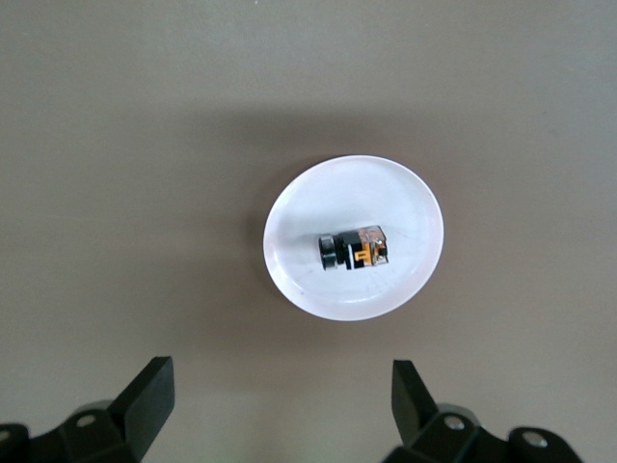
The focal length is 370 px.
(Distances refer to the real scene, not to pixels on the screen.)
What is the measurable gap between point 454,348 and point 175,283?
34.8 centimetres

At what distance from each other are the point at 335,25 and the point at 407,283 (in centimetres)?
26.8

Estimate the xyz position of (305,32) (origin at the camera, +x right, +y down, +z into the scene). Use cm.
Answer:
(-0.5, -17.5, 32.3)

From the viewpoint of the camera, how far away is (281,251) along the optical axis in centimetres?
39.7

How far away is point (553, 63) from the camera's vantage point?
13.60 inches

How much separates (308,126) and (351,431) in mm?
414

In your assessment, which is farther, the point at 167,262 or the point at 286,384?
the point at 286,384

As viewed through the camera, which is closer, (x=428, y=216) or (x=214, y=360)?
(x=428, y=216)

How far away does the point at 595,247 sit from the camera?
425 millimetres

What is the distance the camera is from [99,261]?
1.296 ft

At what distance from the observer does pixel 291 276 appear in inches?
16.12

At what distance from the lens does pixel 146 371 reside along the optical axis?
133 millimetres

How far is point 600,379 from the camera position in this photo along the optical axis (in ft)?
1.66

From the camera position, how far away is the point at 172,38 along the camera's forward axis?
12.55 inches

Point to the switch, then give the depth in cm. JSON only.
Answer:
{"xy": [354, 249], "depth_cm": 36.7}

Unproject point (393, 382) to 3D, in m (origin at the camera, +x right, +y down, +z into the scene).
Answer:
(0.032, 0.058, 0.145)

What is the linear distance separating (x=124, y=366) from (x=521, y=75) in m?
0.54

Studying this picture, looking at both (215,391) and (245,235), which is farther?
(215,391)
